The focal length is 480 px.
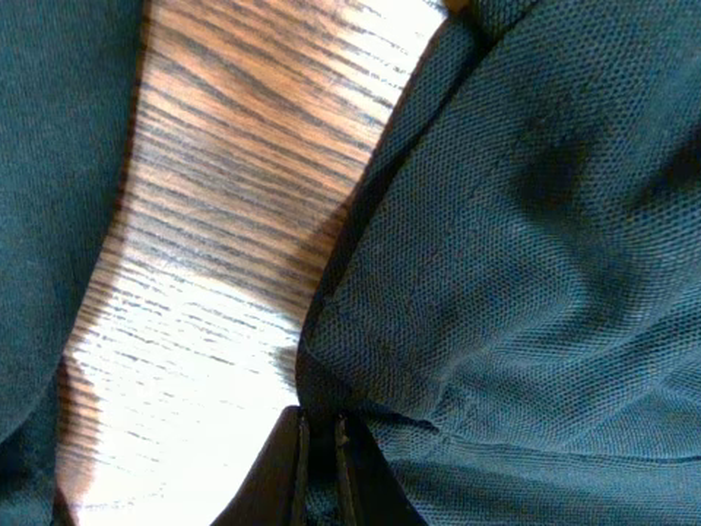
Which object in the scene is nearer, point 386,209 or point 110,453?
point 386,209

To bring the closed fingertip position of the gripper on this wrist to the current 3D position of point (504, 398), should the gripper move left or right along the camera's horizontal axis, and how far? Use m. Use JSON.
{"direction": "right", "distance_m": 0.042}

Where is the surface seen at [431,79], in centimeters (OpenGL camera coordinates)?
(1.5, 3.5, -9.2)

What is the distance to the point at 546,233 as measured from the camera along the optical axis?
0.098 m

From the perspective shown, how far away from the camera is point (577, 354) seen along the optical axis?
100 mm

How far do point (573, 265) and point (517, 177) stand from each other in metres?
0.020

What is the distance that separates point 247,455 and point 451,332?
0.063 meters

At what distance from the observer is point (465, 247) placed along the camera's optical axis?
100 millimetres

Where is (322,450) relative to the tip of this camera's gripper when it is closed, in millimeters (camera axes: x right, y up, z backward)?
(0, -5, -4)

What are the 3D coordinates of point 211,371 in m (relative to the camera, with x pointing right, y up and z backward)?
(-0.034, -0.026, -0.114)

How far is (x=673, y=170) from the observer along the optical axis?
0.087 metres

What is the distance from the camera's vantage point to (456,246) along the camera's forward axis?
0.326 feet

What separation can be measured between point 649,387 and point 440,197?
0.204 feet

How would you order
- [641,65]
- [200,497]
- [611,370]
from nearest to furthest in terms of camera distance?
[641,65]
[611,370]
[200,497]

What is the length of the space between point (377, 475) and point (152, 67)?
8.3 centimetres

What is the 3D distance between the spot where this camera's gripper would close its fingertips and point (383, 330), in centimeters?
2.5

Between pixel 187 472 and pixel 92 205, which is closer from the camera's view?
pixel 92 205

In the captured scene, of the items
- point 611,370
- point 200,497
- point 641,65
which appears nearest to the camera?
point 641,65

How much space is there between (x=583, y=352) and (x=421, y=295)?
0.035 m

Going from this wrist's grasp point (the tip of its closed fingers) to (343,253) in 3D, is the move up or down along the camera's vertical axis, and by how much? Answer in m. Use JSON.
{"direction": "up", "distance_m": 0.036}

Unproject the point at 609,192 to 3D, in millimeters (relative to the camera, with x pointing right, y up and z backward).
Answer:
(46, 13, -87)

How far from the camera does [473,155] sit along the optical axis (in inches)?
3.72

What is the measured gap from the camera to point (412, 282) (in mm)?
101

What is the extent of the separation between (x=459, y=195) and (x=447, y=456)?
0.066m

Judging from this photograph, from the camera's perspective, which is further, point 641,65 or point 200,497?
point 200,497

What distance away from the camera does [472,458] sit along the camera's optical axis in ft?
0.393

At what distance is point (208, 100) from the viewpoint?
92mm
